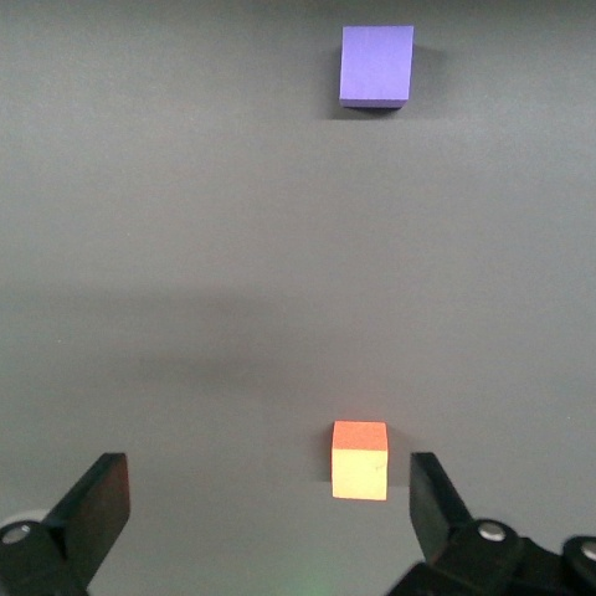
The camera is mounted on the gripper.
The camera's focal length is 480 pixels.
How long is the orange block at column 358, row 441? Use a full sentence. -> The object referred to as the orange block at column 358, row 441 is roughly 8.5 cm long.
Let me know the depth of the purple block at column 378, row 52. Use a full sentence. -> The range from the camera to the purple block at column 378, row 52 is 42.0 cm.
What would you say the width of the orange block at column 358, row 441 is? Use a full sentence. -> The real-world width of the orange block at column 358, row 441 is close to 6.0 cm.
